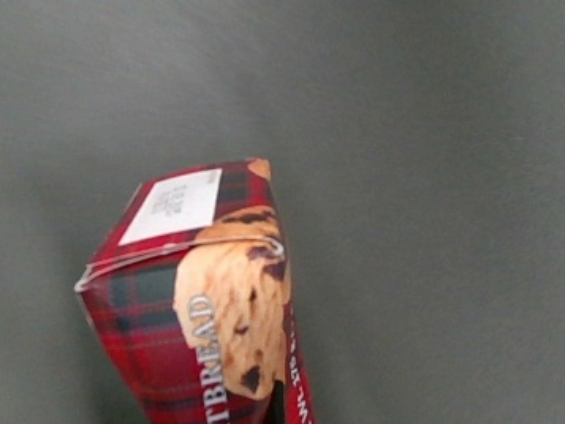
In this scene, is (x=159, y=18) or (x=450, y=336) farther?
(x=450, y=336)

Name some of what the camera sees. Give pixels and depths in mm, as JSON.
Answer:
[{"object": "box", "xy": [206, 329], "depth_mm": 103}]

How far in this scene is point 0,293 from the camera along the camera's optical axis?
0.196 m

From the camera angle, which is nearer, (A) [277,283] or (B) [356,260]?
(A) [277,283]

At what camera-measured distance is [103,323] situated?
105 mm

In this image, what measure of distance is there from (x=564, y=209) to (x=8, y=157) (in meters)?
0.188

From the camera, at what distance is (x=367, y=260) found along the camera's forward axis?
21.1cm

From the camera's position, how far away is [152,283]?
102 millimetres

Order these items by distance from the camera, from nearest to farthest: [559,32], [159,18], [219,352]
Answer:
[219,352] → [159,18] → [559,32]

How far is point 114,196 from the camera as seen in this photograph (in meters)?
0.197

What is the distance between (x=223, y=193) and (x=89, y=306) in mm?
37

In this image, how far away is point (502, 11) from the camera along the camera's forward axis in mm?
209

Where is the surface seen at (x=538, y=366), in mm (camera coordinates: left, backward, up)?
(-93, -226, -56)

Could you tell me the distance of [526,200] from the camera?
0.217 m

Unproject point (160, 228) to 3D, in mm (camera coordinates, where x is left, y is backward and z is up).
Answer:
(23, -114, -3)

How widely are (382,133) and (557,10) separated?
7.4 cm

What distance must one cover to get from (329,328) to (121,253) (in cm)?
11.8

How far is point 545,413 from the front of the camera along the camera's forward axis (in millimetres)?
229
